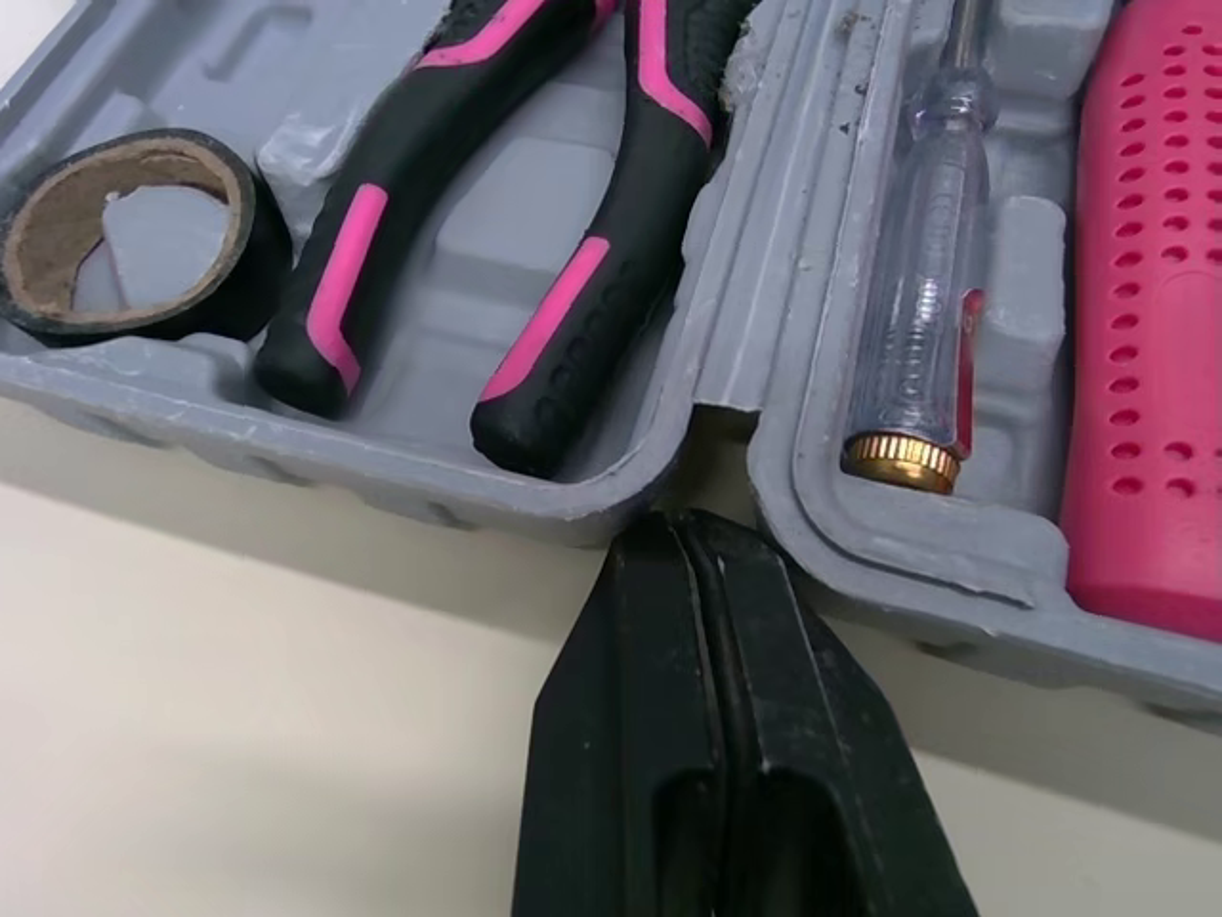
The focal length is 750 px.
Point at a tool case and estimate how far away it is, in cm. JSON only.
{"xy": [478, 486], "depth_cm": 8.2}
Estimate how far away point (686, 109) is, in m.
0.11
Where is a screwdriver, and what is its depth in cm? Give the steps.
Pixel: (919, 287)
Edge pixels: (883, 236), (985, 252)
Span in the image = √((985 − 883)² + (252 − 236)²) = 103 px
Physical span ≈ 1.4 cm
Depth = focal length × physical span / span in the image = 750 × 1.4 / 103 = 10.2 cm
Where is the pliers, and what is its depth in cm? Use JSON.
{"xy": [571, 323], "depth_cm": 9.1}
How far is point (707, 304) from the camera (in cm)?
9.0
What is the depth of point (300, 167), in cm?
11.1
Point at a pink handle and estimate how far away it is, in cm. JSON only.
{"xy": [1146, 323], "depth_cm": 8.8}
